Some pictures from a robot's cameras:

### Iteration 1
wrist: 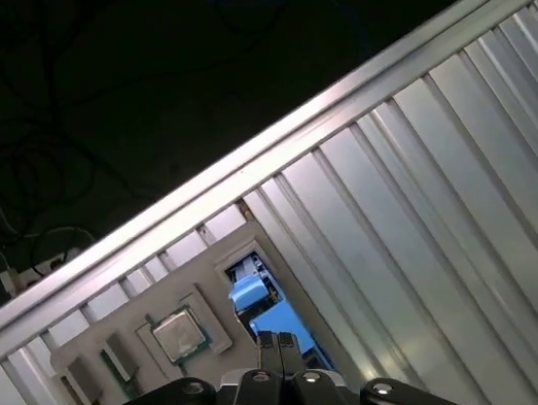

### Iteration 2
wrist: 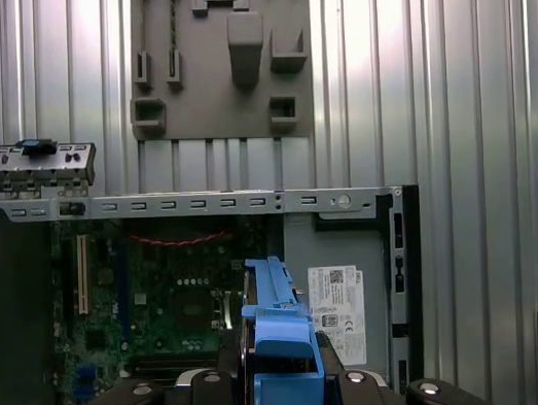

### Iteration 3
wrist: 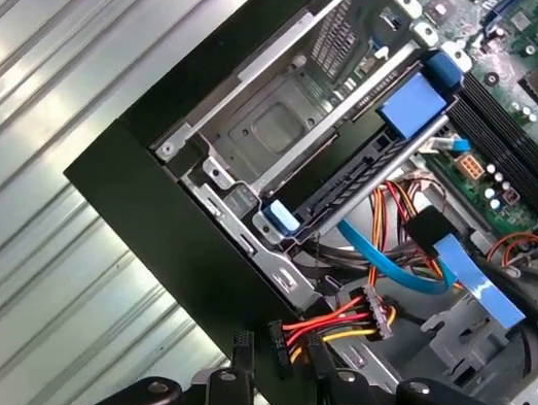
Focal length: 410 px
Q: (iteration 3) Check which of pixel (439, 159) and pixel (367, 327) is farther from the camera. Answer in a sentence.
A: Seen from the camera, of pixel (439, 159) and pixel (367, 327) the further one is pixel (439, 159).
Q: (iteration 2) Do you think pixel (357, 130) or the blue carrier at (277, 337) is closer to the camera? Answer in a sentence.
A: Between pixel (357, 130) and the blue carrier at (277, 337), the one closer to the camera is the blue carrier at (277, 337).
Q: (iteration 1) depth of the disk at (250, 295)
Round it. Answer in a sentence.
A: The depth of the disk at (250, 295) is 19 centimeters.
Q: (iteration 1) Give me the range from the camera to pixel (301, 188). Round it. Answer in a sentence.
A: Along the camera's viewing axis, pixel (301, 188) is 35 centimeters out.
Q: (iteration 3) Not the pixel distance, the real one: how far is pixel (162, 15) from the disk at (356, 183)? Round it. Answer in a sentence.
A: The direct distance between pixel (162, 15) and the disk at (356, 183) works out to 25 centimeters.
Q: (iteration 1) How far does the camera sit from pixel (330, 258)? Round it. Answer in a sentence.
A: Pixel (330, 258) lies at roughly 36 centimeters from the camera.
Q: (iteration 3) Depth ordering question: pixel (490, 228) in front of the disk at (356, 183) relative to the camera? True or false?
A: False
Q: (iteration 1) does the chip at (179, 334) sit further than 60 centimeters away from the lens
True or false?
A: False
